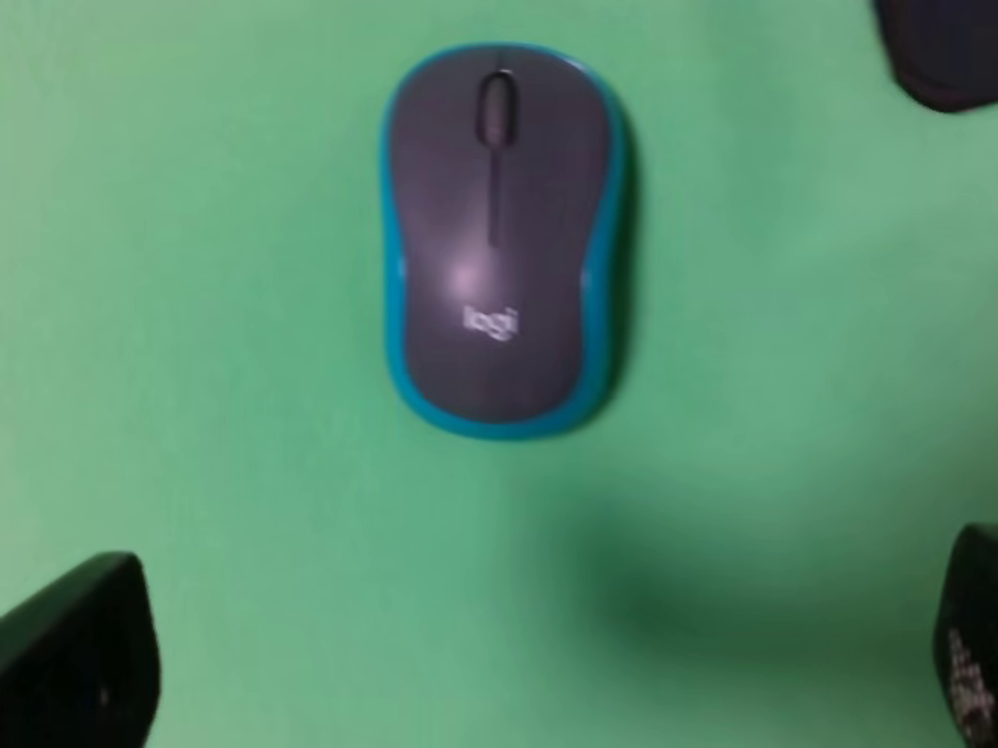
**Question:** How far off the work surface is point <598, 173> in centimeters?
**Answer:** ~2.9cm.

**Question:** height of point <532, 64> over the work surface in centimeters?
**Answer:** ~2.3cm.

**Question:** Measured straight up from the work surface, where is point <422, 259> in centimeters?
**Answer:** ~3.6cm.

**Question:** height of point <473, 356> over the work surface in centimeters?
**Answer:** ~3.6cm.

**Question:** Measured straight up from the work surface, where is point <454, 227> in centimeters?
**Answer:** ~3.7cm.

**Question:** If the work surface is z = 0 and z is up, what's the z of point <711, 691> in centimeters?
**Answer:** ~0.0cm.

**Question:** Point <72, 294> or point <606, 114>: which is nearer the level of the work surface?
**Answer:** Point <72, 294>.

